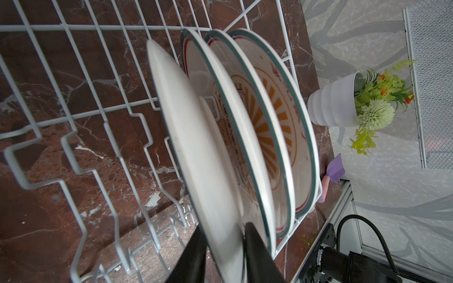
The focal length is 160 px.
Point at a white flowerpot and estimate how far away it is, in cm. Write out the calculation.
Location: (331, 107)
Edges: (308, 99), (354, 99)
Span in the image = 354 - 308 = 46 px
True span ≈ 11.2 cm
Depth = focal length · true span / span in the image = 160 · 11.2 / 46 = 39.0 cm
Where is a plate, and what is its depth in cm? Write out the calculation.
Location: (271, 69)
Edges: (253, 32), (315, 201)
Span in the image = √((315 - 253)² + (201 - 32)²) = 180 px
True span ≈ 12.3 cm
Depth = focal length · true span / span in the image = 160 · 12.3 / 180 = 10.9 cm
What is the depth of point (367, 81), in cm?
38.0
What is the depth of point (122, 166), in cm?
19.5
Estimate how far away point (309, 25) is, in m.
0.55
